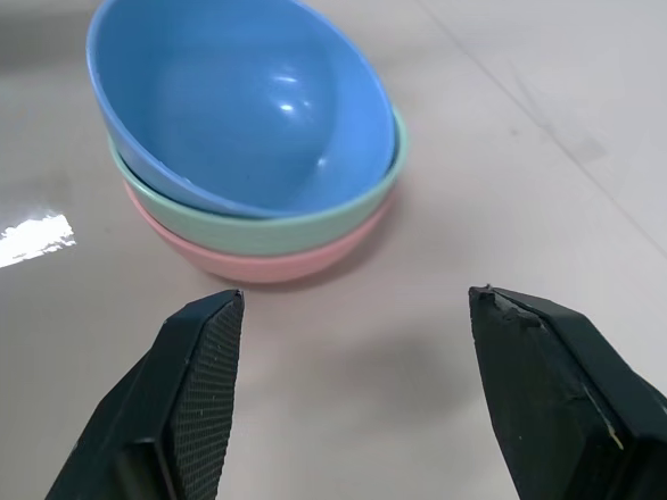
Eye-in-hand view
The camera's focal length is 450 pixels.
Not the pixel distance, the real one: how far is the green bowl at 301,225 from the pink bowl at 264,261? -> 2.6 centimeters
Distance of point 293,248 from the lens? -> 17.8 centimeters
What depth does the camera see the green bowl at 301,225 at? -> 16.7 centimeters
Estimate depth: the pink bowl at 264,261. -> 18.2 centimeters
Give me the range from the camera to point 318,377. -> 20.9 centimeters
